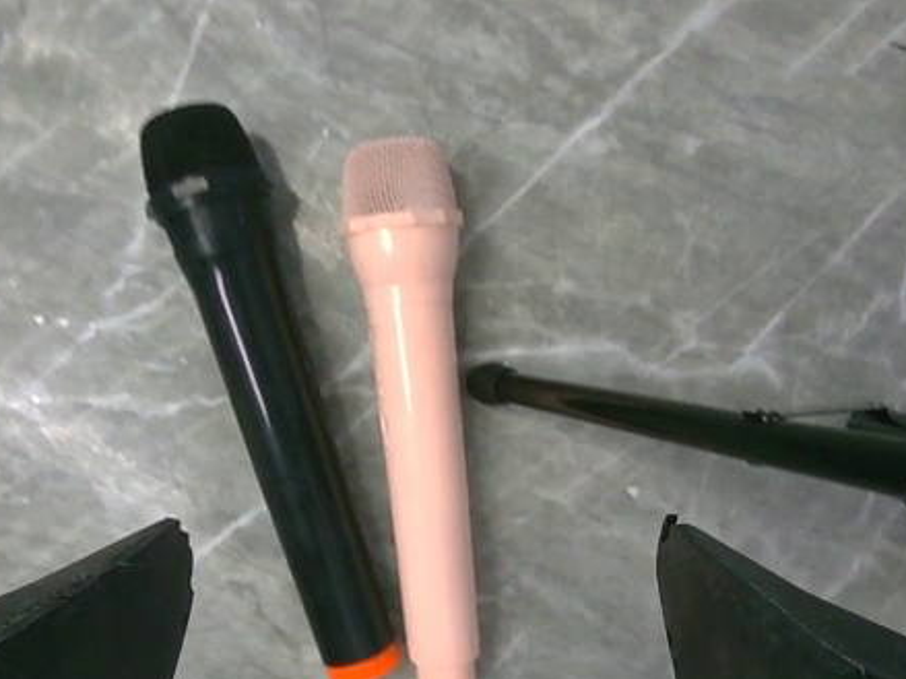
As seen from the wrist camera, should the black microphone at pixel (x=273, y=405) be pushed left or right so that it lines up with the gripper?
right
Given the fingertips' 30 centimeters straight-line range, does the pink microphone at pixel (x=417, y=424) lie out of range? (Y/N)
N.
